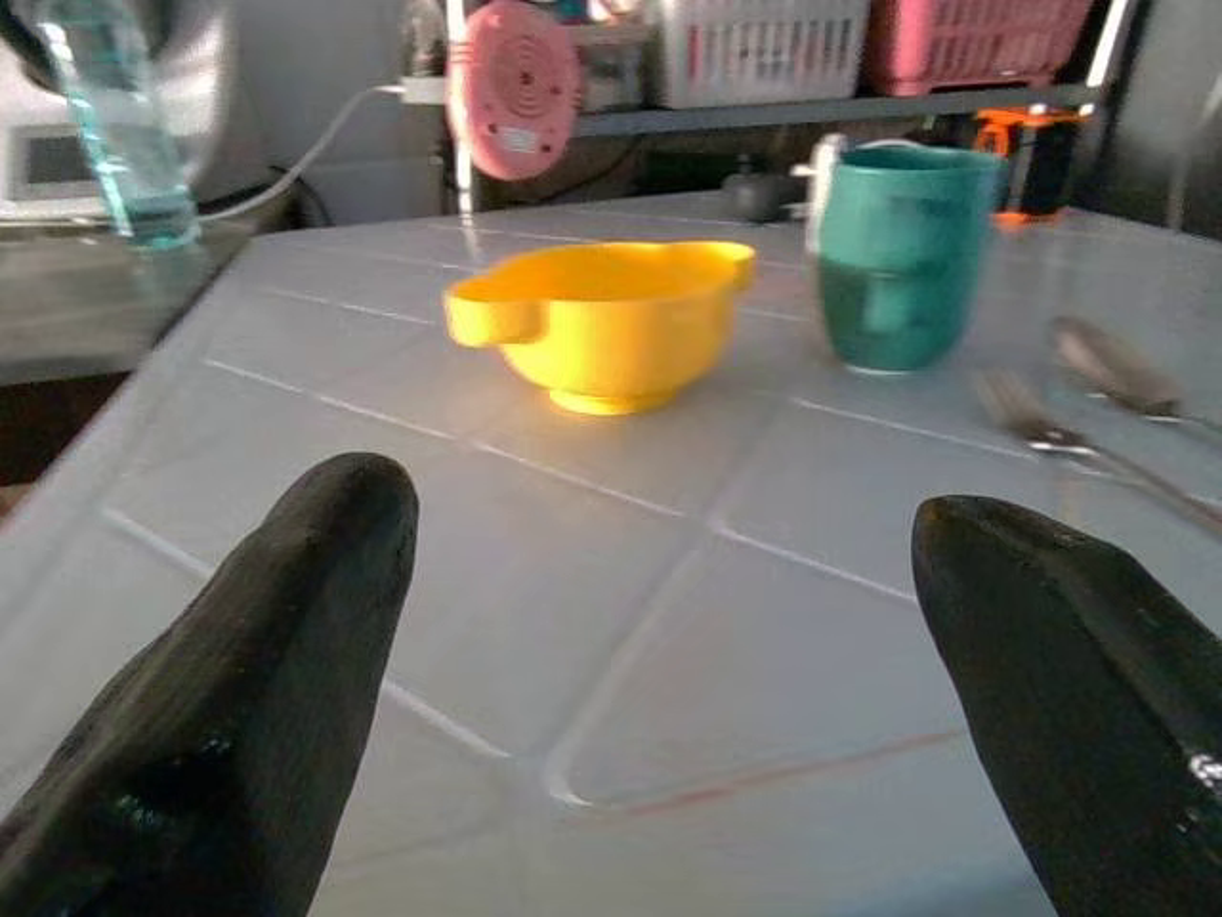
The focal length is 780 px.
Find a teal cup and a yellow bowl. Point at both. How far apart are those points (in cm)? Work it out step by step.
Teal cup: pixel (905, 224), depth ≈ 31.7 cm
Yellow bowl: pixel (613, 323), depth ≈ 29.0 cm
Difference in the image plane ≈ 12.8 cm
Depth difference = 31.7 − 29.0 = 2.7 cm
Distance = √(difference in the image plane² + depth difference²) = √(12.8² + 2.7²) = 13.1 cm
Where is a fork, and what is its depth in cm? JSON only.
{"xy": [1007, 400], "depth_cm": 33.1}
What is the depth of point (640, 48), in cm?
77.5
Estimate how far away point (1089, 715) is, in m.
0.07
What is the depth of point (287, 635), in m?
0.06
